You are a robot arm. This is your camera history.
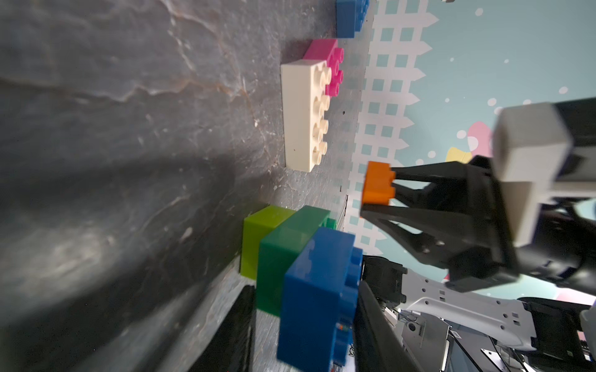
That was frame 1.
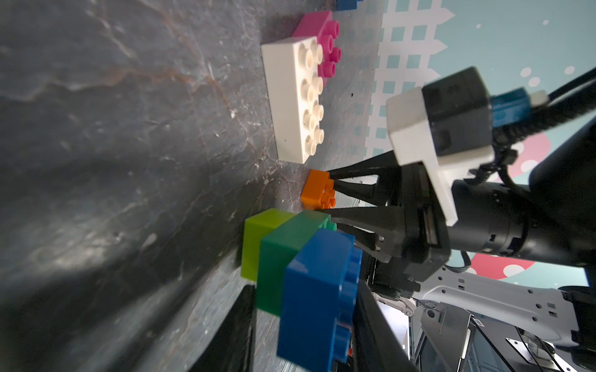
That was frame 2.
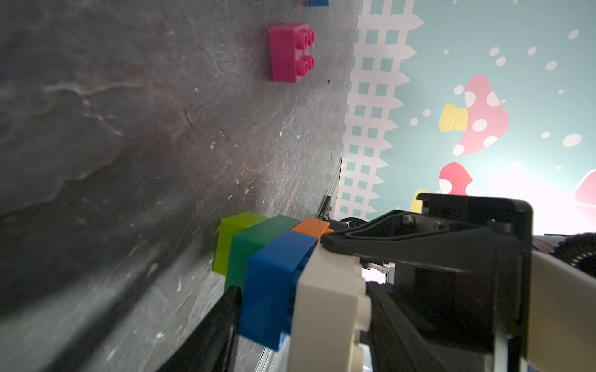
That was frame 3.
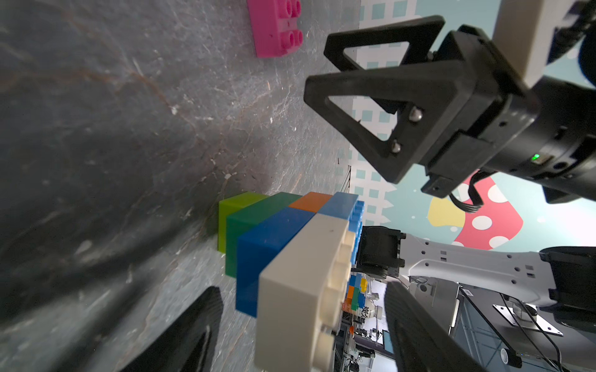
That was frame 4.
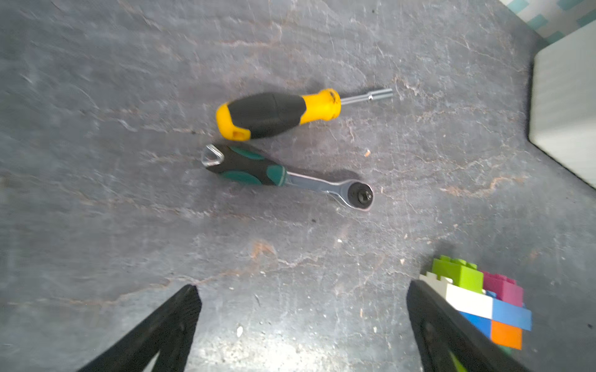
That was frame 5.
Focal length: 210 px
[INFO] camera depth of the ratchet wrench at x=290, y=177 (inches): 7.2
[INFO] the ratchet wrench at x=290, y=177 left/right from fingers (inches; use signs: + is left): +0.4
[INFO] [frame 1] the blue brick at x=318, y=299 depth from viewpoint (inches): 3.0
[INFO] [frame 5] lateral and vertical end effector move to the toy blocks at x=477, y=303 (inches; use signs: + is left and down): -7.0, +4.3
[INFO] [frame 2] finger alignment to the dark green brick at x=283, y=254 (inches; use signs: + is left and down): +0.3, -0.7
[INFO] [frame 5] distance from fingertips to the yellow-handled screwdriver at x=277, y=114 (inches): 4.8
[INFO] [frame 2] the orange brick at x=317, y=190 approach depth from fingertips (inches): 4.3
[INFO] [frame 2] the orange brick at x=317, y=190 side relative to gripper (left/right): right
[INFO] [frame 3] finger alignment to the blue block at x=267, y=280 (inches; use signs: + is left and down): +0.6, -0.5
